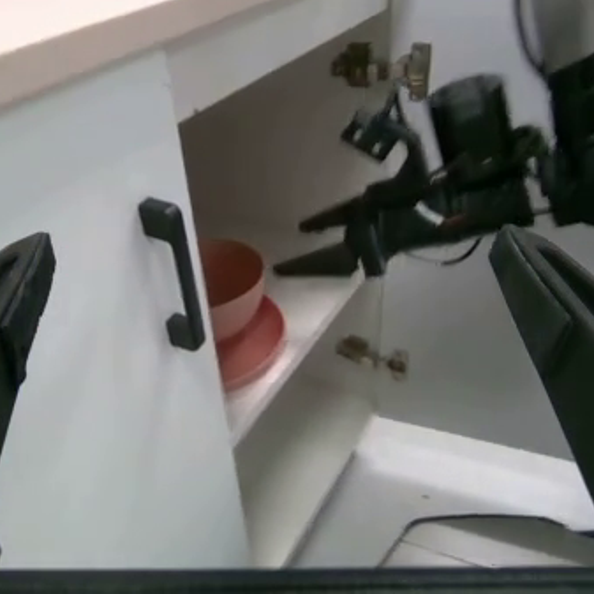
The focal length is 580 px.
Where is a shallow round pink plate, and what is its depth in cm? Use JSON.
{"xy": [251, 348], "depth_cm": 58.0}
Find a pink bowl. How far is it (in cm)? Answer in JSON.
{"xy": [231, 259], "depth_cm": 64.0}
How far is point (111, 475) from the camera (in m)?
0.315
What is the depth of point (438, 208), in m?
0.469
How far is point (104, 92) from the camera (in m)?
0.250
